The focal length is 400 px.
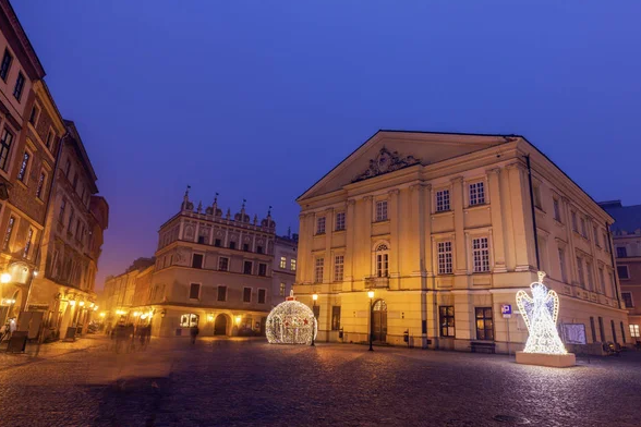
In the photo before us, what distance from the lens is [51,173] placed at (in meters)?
24.2

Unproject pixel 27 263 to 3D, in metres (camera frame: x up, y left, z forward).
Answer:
(-2.65, 15.65, 21.17)

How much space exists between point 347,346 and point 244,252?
30.6m

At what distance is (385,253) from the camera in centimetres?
3286

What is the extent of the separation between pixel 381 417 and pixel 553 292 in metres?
16.8

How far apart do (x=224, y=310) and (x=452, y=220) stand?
3420 cm

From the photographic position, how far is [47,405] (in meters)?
7.66

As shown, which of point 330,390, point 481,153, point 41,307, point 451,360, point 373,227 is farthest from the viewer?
point 373,227

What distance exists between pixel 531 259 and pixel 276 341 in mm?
18356

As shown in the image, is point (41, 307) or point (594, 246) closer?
point (41, 307)

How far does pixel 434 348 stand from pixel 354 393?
19.7 metres

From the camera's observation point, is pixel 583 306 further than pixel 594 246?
No

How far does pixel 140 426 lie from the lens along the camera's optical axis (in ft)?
21.3

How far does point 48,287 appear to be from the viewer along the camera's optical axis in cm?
2557

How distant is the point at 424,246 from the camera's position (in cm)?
3059

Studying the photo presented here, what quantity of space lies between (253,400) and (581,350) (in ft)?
86.6

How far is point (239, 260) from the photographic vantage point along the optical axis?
55377 mm

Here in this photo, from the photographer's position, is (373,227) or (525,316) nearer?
(525,316)

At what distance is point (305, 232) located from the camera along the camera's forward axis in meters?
40.6

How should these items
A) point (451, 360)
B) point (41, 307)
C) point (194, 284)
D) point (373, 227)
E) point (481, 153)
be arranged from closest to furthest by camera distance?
1. point (451, 360)
2. point (41, 307)
3. point (481, 153)
4. point (373, 227)
5. point (194, 284)

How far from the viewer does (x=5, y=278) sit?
17211 millimetres

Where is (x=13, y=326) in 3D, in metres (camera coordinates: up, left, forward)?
(-5.69, 15.48, 19.98)

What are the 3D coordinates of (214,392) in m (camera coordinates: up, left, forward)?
(-4.31, 2.56, 9.52)
